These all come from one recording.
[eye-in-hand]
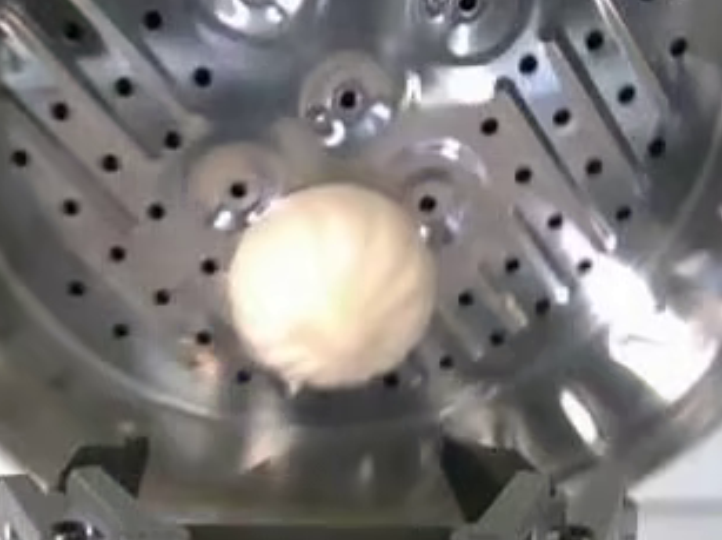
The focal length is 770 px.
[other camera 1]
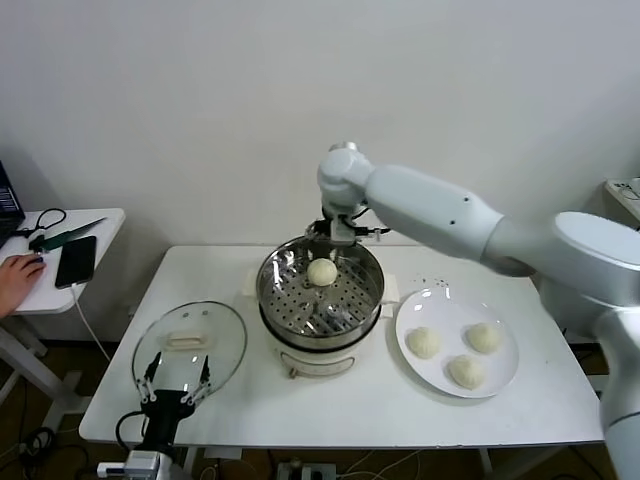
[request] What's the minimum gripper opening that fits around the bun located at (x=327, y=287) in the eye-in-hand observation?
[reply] 7.6 centimetres
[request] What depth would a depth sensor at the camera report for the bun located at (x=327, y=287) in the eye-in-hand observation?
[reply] 26.1 centimetres
